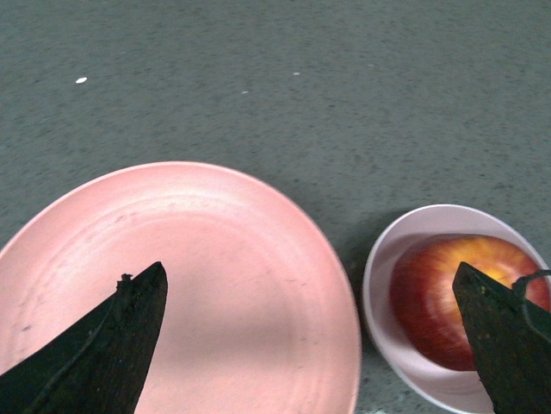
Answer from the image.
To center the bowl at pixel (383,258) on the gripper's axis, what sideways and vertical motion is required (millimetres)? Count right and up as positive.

(61, -71)

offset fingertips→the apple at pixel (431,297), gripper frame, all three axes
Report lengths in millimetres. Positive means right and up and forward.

(72, -62, 54)

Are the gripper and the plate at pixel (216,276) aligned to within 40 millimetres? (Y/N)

N

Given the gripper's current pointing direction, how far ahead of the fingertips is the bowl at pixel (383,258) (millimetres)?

99

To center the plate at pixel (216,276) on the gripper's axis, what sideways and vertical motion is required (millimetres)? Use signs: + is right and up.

(-49, -86)

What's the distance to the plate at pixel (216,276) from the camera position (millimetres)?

231

